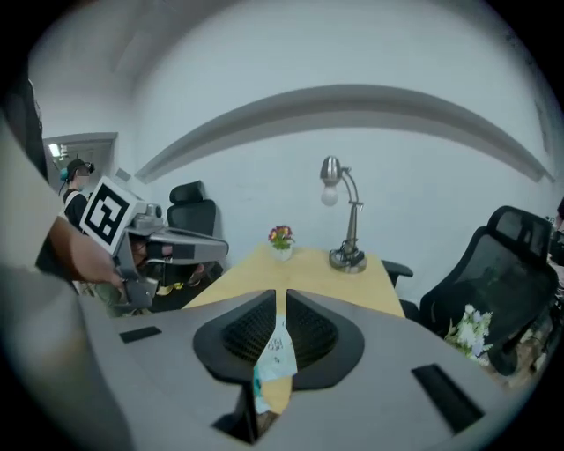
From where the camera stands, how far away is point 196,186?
35.77 inches

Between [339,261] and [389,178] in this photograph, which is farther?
[389,178]

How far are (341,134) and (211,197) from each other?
1000 mm

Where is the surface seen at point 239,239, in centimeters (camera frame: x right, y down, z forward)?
(-33.2, 11.1, 100.9)

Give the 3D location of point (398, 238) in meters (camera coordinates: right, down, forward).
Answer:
(0.711, 0.081, 0.653)

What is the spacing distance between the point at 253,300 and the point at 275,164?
2.596ft

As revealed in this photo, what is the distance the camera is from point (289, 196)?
793 millimetres

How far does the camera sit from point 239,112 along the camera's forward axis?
0.60 metres

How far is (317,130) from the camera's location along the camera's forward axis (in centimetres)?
62.8

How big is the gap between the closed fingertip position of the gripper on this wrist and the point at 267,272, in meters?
0.42

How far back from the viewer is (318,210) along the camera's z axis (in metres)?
0.77

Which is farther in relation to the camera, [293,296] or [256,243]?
[256,243]

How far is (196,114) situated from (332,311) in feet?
3.67

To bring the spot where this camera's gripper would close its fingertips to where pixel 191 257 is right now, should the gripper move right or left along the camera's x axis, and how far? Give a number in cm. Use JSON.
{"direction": "left", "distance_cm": 10.5}

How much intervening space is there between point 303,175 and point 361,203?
40.1 centimetres

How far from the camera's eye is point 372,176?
61.5cm

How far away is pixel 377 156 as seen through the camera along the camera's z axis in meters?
0.57

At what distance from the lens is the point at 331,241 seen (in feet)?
2.60

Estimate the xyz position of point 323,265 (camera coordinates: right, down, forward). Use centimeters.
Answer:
(17.2, 16.6, 51.8)

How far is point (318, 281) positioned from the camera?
0.43 m

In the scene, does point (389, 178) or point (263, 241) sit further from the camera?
point (263, 241)

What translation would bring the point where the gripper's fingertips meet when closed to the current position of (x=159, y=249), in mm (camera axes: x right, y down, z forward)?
(-139, -24, 17)

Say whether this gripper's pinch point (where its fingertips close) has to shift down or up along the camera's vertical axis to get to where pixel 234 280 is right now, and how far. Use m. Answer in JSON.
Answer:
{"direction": "down", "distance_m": 0.152}

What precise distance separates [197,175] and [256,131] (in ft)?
1.99

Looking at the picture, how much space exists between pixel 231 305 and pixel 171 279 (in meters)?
0.15

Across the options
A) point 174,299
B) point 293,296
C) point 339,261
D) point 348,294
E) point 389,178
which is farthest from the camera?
point 174,299

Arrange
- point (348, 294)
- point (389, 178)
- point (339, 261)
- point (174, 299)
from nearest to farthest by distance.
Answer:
point (348, 294) < point (339, 261) < point (389, 178) < point (174, 299)
